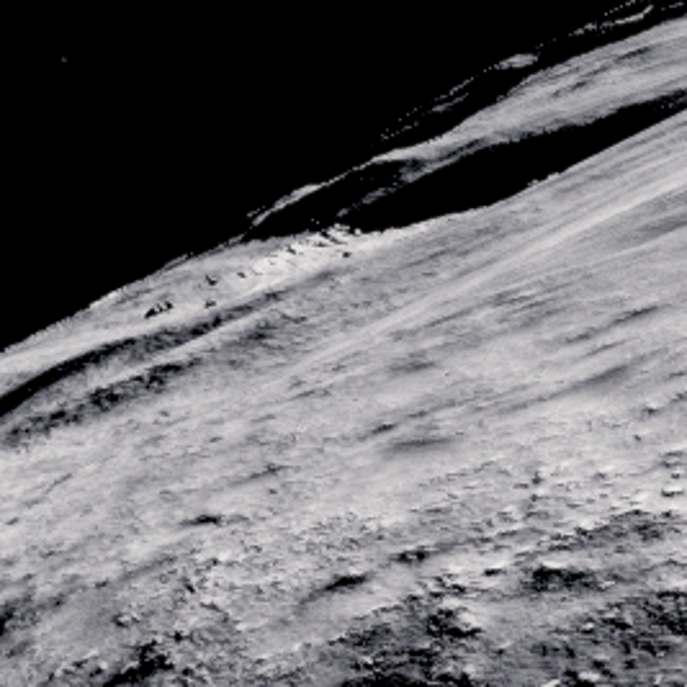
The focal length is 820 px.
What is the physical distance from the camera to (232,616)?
16.0 feet

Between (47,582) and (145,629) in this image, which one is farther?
(47,582)

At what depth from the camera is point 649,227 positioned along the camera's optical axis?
15.3m

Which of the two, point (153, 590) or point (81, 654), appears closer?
point (81, 654)

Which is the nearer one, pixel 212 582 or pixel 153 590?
pixel 212 582

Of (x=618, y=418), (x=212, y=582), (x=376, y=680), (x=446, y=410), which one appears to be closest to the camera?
(x=376, y=680)

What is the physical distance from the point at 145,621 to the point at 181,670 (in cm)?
114

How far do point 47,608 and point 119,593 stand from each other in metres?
1.20

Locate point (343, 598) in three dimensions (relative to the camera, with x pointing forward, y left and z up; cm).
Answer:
(428, 1, -120)

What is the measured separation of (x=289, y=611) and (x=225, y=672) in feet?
1.43

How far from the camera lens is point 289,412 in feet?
38.8

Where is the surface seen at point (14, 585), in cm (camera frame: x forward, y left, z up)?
(902, 347, -245)

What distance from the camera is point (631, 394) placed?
5.67 meters

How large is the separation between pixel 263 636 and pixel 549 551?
5.05 ft

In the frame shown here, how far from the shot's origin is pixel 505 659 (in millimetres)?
3099

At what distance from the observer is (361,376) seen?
12.1 m

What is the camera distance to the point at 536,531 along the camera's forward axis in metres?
4.04

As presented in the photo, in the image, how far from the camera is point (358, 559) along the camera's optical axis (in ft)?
15.7

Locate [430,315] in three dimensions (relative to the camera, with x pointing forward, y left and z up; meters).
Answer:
(17.69, -1.81, 0.70)

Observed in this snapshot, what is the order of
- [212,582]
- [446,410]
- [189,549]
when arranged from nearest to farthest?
[212,582] → [189,549] → [446,410]

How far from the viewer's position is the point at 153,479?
37.4ft

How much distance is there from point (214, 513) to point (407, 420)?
207cm

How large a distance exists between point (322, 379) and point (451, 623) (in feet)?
35.8
